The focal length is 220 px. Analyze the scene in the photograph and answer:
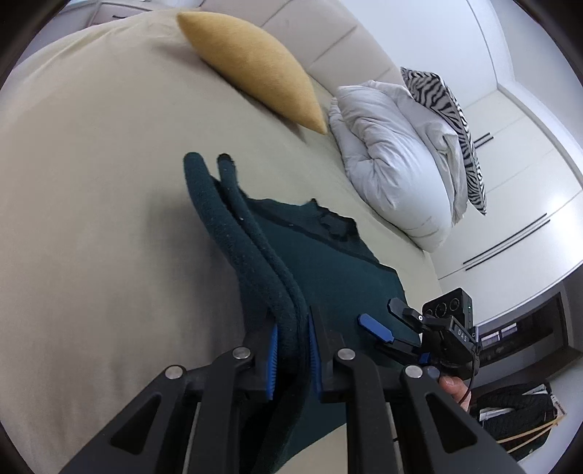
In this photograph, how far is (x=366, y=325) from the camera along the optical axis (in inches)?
9.93

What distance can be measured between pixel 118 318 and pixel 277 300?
10.1 centimetres

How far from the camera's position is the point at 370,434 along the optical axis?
41 mm

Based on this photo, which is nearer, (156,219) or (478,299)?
(156,219)

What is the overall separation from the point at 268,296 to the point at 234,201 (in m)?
0.063

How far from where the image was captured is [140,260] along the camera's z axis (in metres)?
0.130

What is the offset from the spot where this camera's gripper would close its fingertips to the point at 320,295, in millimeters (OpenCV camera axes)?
(33, 13, 115)

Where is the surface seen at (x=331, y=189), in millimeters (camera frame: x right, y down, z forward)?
(78, -123, 426)

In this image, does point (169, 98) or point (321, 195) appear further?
point (321, 195)

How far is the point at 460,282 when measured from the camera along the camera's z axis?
142.2cm

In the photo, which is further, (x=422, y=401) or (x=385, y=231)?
(x=385, y=231)

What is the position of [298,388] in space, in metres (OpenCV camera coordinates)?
(0.004, 0.072, 0.103)

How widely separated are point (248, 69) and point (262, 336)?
44.2cm

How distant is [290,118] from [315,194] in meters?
0.216

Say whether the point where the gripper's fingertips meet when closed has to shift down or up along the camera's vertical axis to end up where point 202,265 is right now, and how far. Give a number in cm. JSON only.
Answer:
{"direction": "up", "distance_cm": 2.4}

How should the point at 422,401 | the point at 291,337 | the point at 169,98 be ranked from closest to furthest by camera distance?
the point at 422,401, the point at 291,337, the point at 169,98

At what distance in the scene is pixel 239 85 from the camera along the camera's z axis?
13.89 inches

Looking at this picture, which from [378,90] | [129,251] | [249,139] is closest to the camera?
[129,251]

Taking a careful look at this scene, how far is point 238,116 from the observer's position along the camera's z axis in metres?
0.309

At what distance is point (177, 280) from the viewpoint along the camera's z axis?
0.146m

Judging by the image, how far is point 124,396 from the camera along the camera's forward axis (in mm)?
83

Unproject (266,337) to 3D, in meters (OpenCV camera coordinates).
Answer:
(-0.011, 0.036, 0.091)

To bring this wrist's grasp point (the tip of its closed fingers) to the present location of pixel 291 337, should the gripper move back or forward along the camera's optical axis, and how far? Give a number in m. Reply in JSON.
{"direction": "back", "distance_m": 0.025}

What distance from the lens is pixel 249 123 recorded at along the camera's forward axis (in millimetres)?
320

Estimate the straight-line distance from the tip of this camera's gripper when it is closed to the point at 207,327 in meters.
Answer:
0.065

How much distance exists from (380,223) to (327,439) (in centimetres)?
51.4
